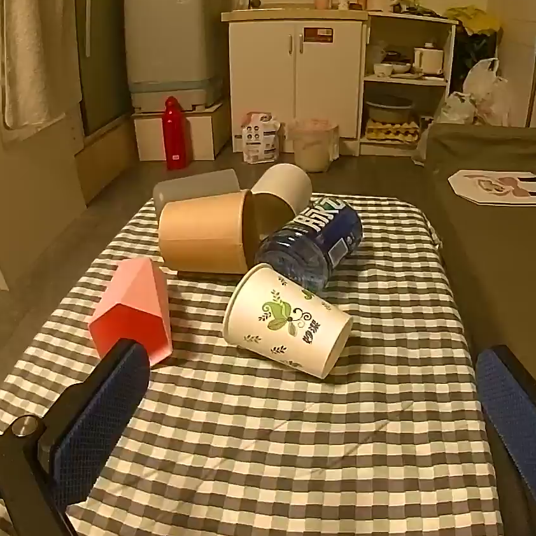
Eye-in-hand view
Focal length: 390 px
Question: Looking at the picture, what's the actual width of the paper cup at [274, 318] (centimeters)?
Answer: 5.7

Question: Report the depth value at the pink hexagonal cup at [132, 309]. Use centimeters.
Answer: 26.2

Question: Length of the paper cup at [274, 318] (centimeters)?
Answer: 8.9

